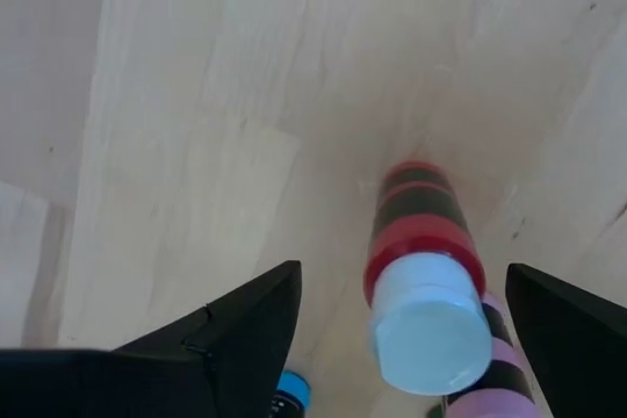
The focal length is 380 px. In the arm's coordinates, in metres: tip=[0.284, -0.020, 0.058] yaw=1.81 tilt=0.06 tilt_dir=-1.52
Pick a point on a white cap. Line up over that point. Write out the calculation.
White cap: at (430, 331)
Where the gripper would land: (402, 278)
Gap right in the image: about 0.005 m
Gap up in the image: about 0.004 m
Image right, in the arm's axes = (cos(yaw), sin(yaw)) = (cos(1.81), sin(1.81)) = (-0.237, 0.972)
Image up, in the arm's axes = (-sin(yaw), cos(yaw)) = (-0.972, -0.237)
Move = gap right * image right + gap up * image up = 0.005 * (-0.237, 0.972) + 0.004 * (-0.972, -0.237) = (-0.005, 0.004) m
Target = tip + move = (0.284, -0.020) + (-0.005, 0.004) = (0.279, -0.016) m
Length of the move = sqrt((-0.005)^2 + 0.004^2) = 0.006 m
Lined up before moving (within 0.02 m)? 0.006 < 0.02, so yes
